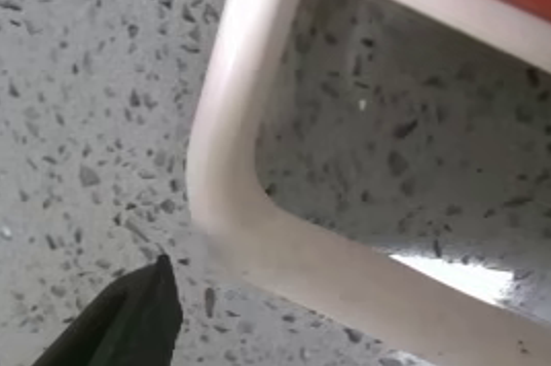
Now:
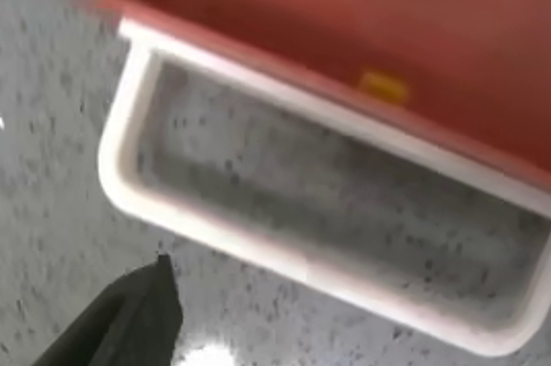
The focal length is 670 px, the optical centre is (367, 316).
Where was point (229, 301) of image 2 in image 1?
out of view
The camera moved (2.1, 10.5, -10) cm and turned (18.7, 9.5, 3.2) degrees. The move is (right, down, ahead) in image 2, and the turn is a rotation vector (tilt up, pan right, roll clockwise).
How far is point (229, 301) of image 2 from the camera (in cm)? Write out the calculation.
Match in image 1: out of view, so can't triangulate
Depth by eye ≈ 25.0 cm
